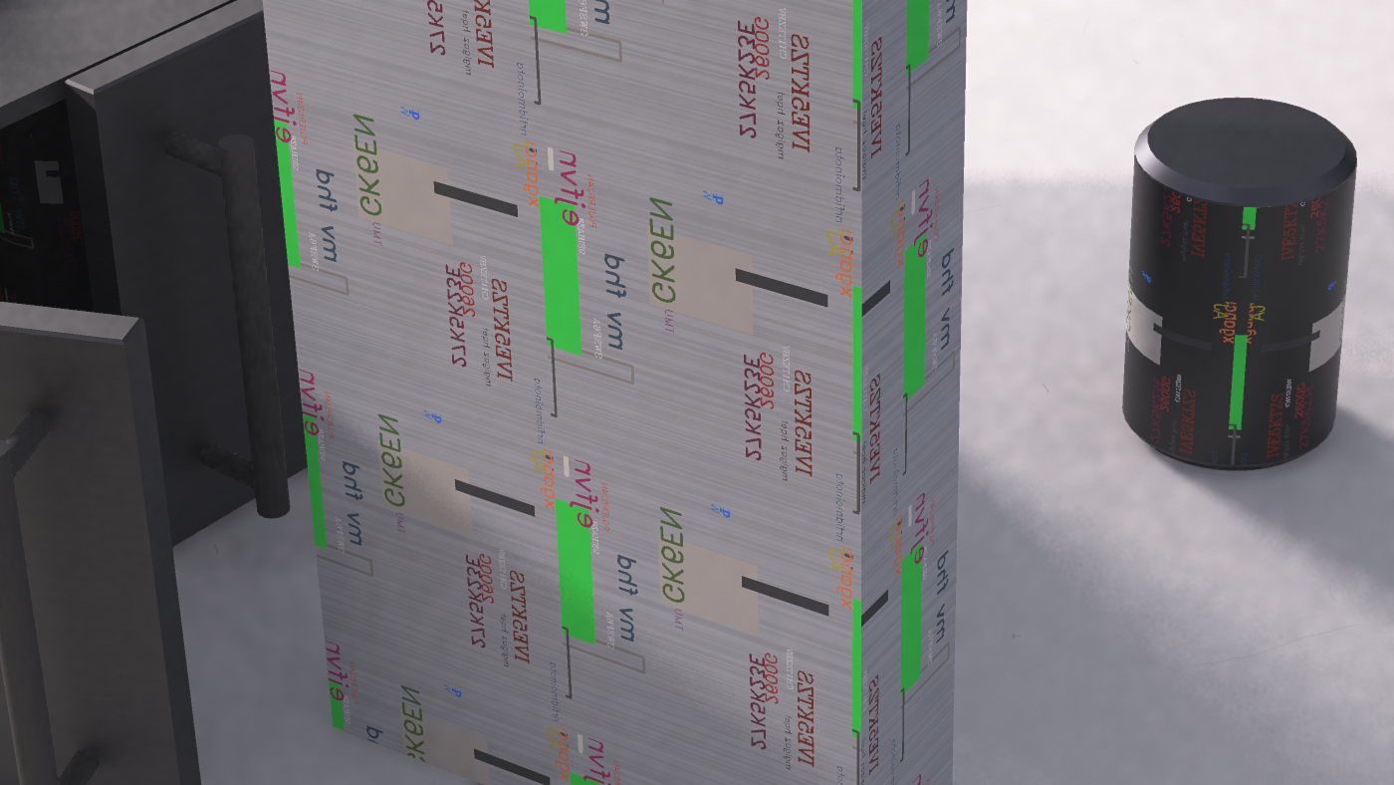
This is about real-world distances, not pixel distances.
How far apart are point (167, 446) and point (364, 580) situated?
0.14 m

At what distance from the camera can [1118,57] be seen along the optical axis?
1.47 m

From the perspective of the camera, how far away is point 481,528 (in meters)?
1.00

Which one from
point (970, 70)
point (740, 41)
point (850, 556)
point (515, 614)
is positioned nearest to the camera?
point (740, 41)

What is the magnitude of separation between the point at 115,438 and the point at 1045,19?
25.71 inches

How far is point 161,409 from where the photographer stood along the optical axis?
114.0 cm

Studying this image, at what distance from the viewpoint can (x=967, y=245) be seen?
133.6 cm

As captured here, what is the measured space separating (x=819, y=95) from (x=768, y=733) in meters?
0.20

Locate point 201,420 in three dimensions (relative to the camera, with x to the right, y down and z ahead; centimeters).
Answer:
(-16.5, 0.9, 115.7)

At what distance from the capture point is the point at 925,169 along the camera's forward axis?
0.90m

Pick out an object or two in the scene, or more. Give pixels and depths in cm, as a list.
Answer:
- can [1237,282]: 115.3 cm

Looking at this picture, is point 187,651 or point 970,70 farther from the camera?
point 970,70

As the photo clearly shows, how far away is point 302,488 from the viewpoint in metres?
1.20

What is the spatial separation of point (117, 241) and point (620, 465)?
0.734ft

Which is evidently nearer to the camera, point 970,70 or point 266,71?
point 266,71

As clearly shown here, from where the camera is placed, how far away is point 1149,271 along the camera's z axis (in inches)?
46.17

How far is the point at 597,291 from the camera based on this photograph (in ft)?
3.07

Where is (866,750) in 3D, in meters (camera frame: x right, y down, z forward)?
(0.047, 0.099, 0.964)
